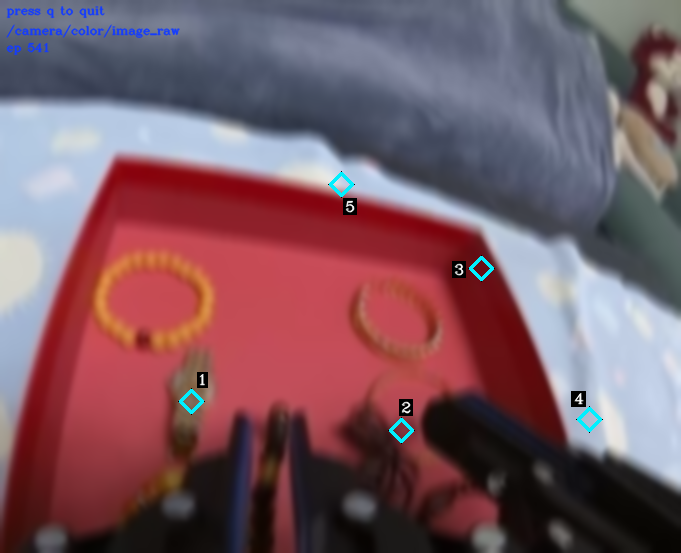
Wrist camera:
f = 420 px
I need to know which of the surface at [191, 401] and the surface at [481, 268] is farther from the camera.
The surface at [481, 268]
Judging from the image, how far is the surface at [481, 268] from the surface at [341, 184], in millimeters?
139 millimetres
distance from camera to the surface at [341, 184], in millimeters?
348 millimetres
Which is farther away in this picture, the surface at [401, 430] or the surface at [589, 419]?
The surface at [589, 419]
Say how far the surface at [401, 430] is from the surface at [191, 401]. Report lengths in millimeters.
108 millimetres
